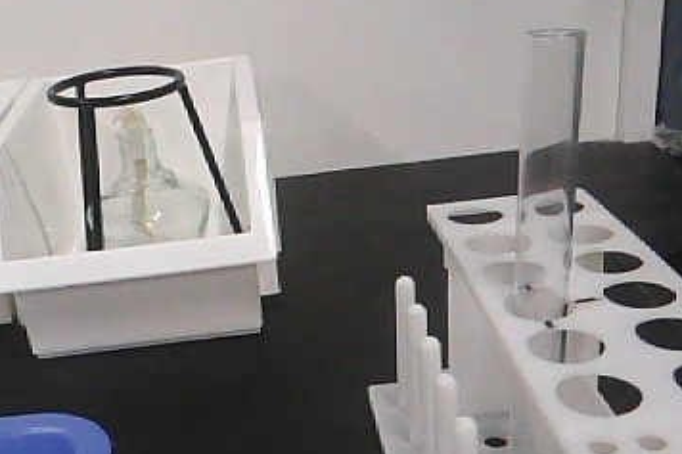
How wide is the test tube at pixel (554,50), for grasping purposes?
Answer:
About 1.6 centimetres.
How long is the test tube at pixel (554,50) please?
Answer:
About 9.2 centimetres.
